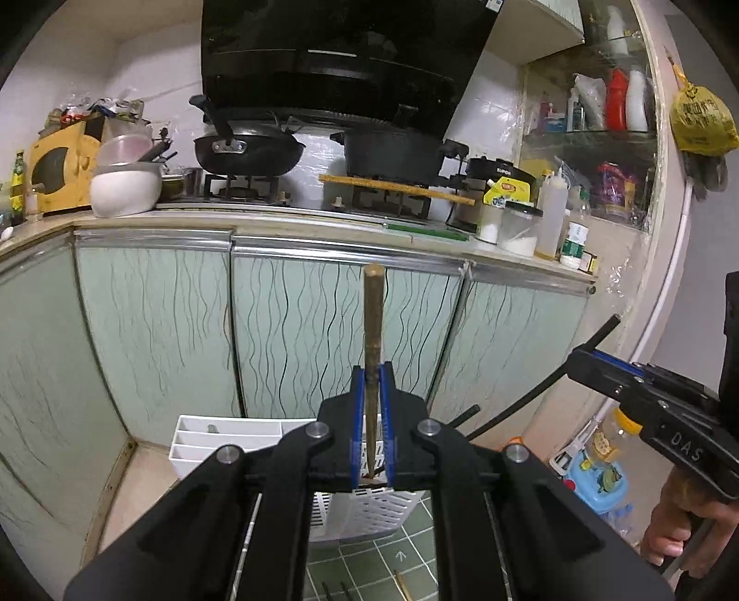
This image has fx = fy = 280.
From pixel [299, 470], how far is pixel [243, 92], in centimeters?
108.0
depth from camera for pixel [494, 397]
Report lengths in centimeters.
69.4
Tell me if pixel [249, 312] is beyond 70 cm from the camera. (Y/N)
N
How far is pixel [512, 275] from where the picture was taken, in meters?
0.550
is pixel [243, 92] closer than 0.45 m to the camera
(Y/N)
N
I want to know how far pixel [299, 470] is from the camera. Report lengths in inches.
2.5
